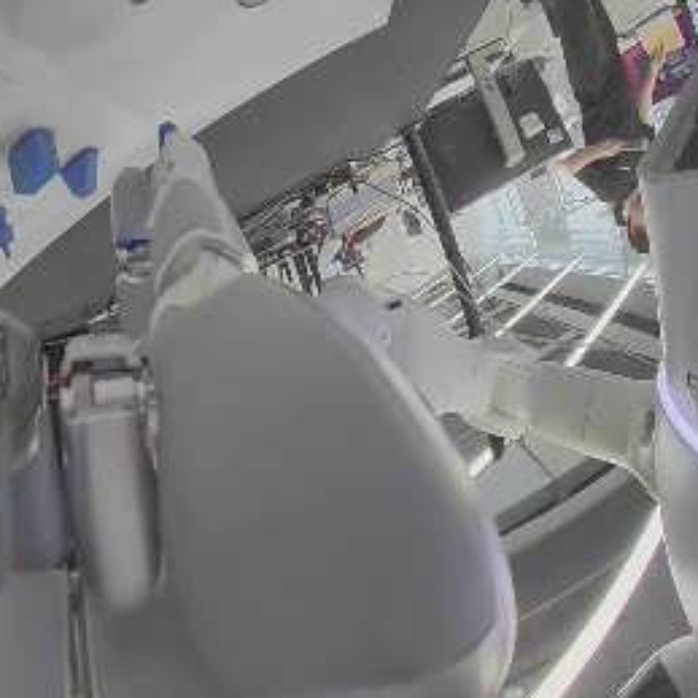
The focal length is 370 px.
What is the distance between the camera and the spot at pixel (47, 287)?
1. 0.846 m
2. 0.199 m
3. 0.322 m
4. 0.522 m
3
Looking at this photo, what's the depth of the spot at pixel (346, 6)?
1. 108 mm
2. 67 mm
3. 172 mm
3
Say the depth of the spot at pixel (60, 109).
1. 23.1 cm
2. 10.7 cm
2
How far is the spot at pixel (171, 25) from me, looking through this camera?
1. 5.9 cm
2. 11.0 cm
2
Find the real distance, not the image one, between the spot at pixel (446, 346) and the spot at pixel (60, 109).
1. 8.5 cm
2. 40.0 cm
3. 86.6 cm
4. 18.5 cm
2
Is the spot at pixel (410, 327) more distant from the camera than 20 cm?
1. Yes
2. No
1
